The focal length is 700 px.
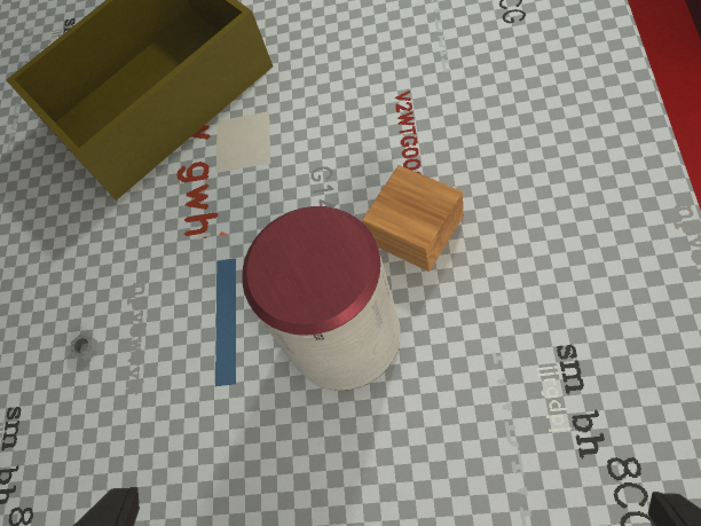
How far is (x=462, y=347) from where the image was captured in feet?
1.45

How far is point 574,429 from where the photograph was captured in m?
0.41

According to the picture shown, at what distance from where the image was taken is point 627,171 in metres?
0.48

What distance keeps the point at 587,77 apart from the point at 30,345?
1.464 feet

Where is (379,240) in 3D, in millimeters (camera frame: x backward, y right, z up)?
(-468, 19, 15)

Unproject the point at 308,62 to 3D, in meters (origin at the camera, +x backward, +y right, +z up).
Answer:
(-0.567, -0.034, 0.162)

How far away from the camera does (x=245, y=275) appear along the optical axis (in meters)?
0.36

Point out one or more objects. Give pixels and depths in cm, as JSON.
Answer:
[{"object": "bin", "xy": [132, 64], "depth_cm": 59.6}, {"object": "nut", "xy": [78, 345], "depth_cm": 48.4}, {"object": "block", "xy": [415, 217], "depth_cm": 45.0}, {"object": "can", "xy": [323, 296], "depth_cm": 35.2}]

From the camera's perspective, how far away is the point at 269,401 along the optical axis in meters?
0.45

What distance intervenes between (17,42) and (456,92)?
414 millimetres

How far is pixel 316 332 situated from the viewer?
348 millimetres

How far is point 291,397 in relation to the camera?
44.6 cm

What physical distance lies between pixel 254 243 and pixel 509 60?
27.3 centimetres

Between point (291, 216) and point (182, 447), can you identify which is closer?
point (291, 216)

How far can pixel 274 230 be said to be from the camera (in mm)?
373

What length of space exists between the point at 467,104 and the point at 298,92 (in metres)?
0.13
